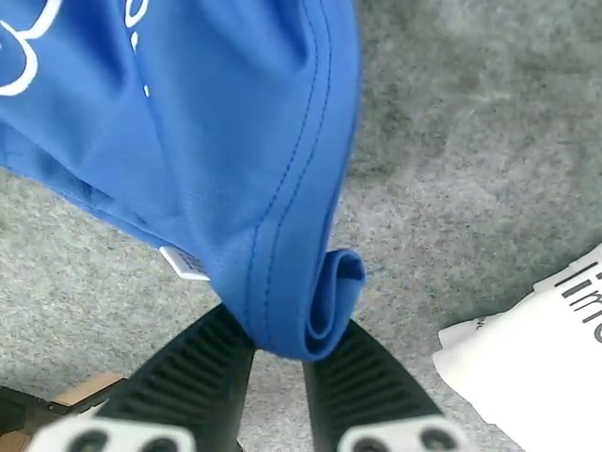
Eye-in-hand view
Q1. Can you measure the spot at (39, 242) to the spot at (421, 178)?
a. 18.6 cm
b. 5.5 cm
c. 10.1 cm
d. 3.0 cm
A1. a.

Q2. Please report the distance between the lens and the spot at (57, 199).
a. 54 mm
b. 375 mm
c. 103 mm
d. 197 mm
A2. d.

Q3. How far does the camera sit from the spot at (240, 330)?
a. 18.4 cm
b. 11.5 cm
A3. b.

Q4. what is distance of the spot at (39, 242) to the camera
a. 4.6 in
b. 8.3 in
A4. b.

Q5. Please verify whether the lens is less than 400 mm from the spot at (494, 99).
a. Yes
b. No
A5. a.

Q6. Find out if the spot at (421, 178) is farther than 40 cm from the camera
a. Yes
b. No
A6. b.

